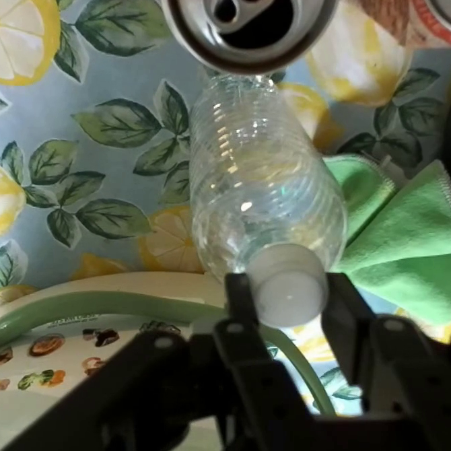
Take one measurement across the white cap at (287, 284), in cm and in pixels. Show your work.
Physical span ≈ 2.8 cm
Edge pixels: (277, 244), (299, 325)
Apparent span = √((299 - 277)² + (325 - 244)²) = 84 px
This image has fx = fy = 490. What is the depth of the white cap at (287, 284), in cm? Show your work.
Distance = focal length · physical span / apparent span = 490 · 2.8 / 84 = 16.3 cm
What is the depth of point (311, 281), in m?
0.158
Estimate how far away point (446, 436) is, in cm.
8.0
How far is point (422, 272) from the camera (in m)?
0.366
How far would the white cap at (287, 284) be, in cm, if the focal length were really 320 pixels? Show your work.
Distance = focal length · physical span / apparent span = 320 · 2.8 / 84 = 10.7 cm
